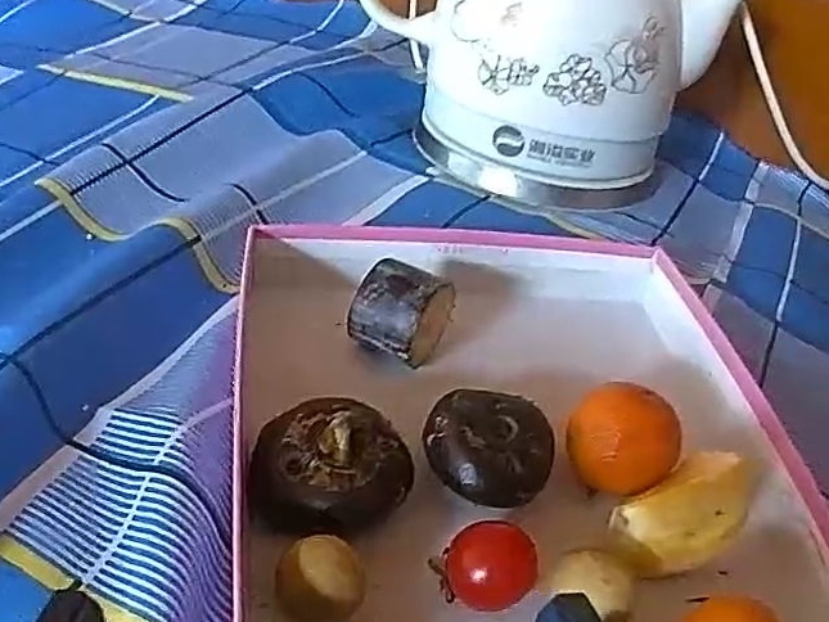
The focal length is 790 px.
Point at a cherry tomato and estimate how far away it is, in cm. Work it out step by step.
Location: (490, 562)
Opposite edges: (444, 584), (534, 547)
Apparent span = sqrt((534 - 444)^2 + (584 - 547)^2) = 97 px
Physical span: about 2.7 cm
Depth = focal length * physical span / apparent span = 790 * 2.7 / 97 = 22.0 cm
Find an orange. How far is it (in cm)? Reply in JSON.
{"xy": [618, 433], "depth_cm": 23.6}
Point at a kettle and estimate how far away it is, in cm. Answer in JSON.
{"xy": [562, 40], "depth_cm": 36.1}
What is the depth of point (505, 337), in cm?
31.8
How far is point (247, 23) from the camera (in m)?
0.636
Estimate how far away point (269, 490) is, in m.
0.228
